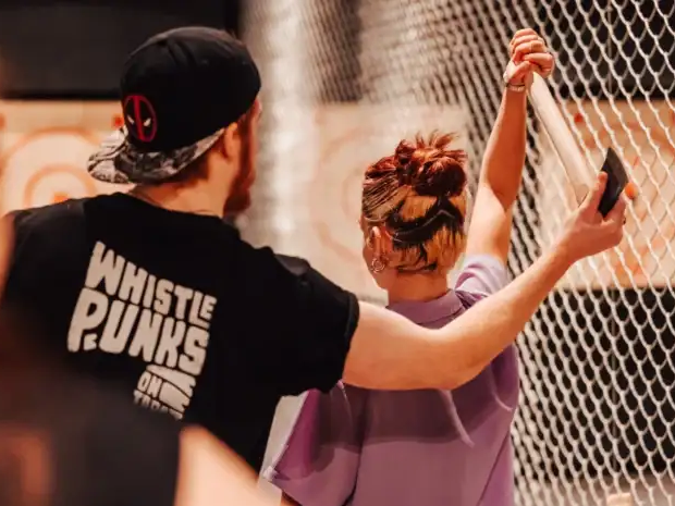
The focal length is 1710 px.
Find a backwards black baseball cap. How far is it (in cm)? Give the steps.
Location: (176, 103)
Endpoints: (107, 180), (235, 38)
Size in the image = √((235 - 107)² + (180 - 38)²) = 191 px
Actual size ≈ 26.6 cm
Distance = focal length × actual size / size in the image = 1710 × 26.6 / 191 = 238.1 cm
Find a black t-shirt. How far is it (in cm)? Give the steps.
Location: (180, 311)
Endpoints: (16, 246), (340, 377)
Size in the image = √((340 - 16)² + (377 - 246)²) = 349 px
Actual size ≈ 47.7 cm
Distance = focal length × actual size / size in the image = 1710 × 47.7 / 349 = 233.7 cm
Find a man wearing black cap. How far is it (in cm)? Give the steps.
Location: (217, 284)
Endpoints: (25, 210), (487, 362)
Size in the image = √((487 - 25)² + (362 - 210)²) = 486 px
Actual size ≈ 67.2 cm
Distance = focal length × actual size / size in the image = 1710 × 67.2 / 486 = 236.4 cm
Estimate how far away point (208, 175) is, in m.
2.389
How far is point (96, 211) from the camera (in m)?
2.353
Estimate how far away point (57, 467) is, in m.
1.382
